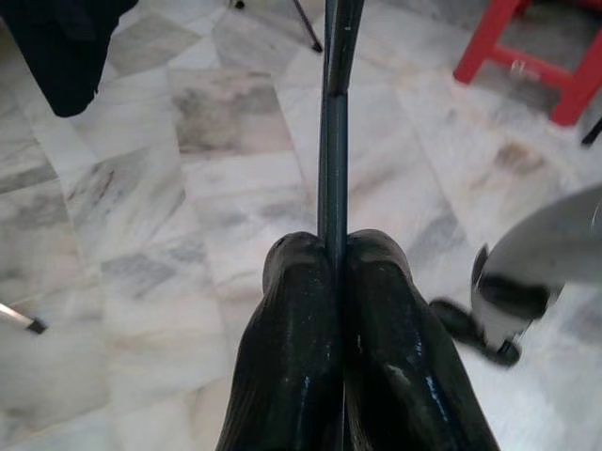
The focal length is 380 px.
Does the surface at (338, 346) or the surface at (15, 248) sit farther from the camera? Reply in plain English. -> The surface at (15, 248) sits farther back.
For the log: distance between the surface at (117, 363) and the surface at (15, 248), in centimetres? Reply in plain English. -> ~44.3 centimeters
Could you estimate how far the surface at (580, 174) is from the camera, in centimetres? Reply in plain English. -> Roughly 94.2 centimeters.
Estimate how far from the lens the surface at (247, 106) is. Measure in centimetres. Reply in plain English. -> 112.3 centimeters or so.
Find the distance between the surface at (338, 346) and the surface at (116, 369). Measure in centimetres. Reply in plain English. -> Looks like 94.0 centimeters.
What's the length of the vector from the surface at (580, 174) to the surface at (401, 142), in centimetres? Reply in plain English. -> It's about 45.0 centimeters.
